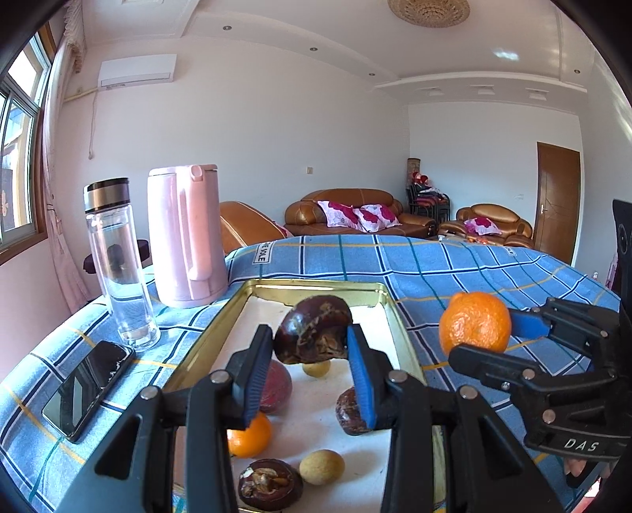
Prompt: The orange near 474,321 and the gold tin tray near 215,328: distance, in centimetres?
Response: 22.9 cm

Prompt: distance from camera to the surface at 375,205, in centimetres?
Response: 304.3 cm

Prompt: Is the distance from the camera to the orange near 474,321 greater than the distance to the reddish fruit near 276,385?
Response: No

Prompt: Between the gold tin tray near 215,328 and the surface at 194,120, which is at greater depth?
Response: The surface at 194,120

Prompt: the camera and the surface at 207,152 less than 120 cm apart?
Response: No

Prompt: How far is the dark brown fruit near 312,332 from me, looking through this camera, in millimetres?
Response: 110 mm

